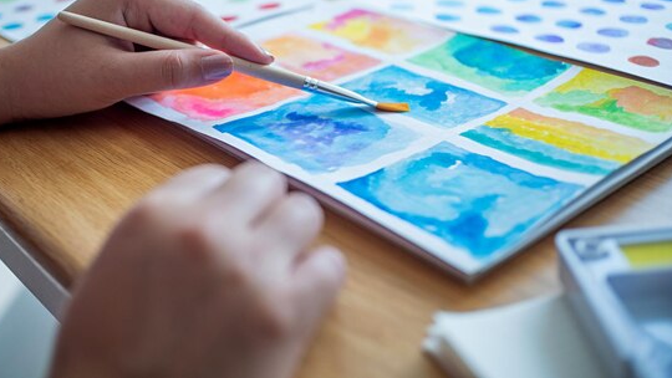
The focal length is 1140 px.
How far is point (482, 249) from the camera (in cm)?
46.9
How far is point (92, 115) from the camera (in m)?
0.601
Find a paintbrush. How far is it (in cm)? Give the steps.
Pixel: (237, 61)
Endpoints: (57, 14), (406, 111)
Apparent span = sqrt((406 - 57)^2 + (111 - 14)^2) = 362 px
Real span ≈ 18.8 cm
Depth = focal length * real span / apparent span = 1140 * 18.8 / 362 = 59.2 cm
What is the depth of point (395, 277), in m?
0.470
